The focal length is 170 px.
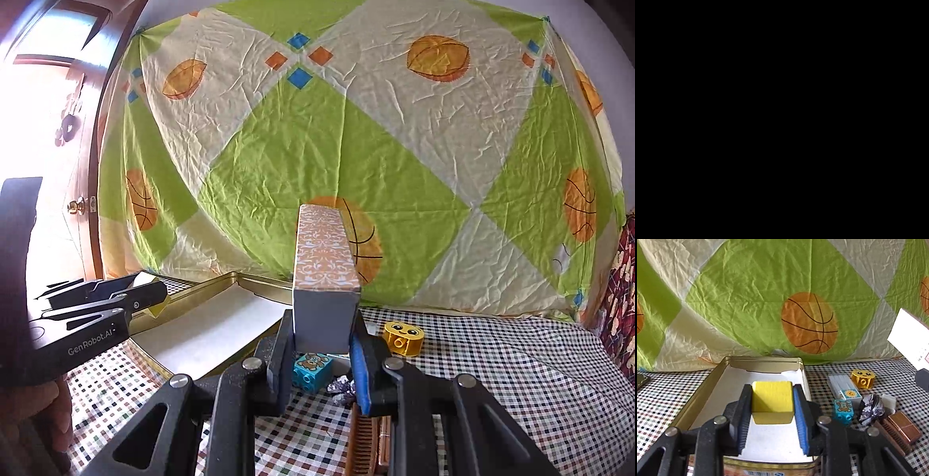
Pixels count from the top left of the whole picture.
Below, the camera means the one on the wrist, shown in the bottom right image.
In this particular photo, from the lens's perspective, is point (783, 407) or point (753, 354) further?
point (753, 354)

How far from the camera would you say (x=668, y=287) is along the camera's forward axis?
0.301 metres

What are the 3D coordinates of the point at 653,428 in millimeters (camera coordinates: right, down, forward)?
(-229, 133, 203)

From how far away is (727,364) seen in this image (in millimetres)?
403

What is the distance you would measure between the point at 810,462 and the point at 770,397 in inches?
3.80

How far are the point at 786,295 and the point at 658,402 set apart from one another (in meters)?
0.378

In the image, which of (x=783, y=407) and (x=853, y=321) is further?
(x=853, y=321)

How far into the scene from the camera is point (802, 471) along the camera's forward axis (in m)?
0.146

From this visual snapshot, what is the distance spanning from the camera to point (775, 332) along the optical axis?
382 mm

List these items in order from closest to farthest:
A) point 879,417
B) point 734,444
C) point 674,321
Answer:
point 734,444, point 879,417, point 674,321

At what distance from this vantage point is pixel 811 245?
31.8cm

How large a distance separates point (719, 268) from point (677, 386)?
29.8 centimetres

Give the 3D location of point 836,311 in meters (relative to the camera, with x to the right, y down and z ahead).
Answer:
(0.139, -0.115, 0.392)

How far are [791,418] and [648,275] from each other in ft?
1.513

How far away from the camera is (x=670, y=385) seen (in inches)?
13.22

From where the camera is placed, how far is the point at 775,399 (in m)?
0.108

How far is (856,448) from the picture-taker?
2.65 inches
